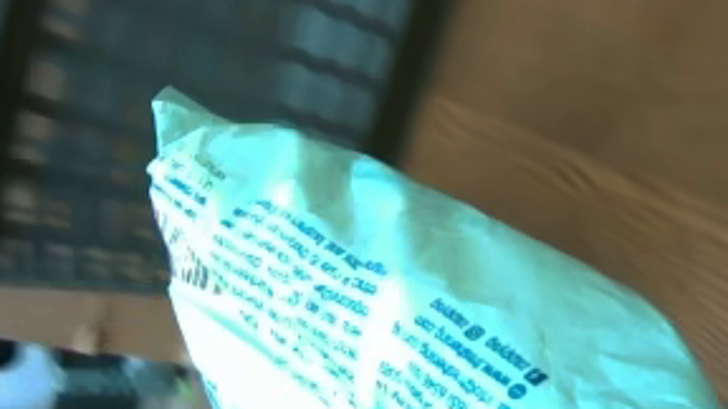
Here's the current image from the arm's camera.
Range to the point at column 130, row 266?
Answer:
About 54.8 centimetres.
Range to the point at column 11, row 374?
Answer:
About 428.7 centimetres.
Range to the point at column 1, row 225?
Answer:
About 50.5 centimetres.
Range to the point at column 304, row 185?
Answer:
About 12.4 centimetres.
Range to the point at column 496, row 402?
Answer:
About 8.7 centimetres.
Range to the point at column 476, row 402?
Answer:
About 8.9 centimetres.
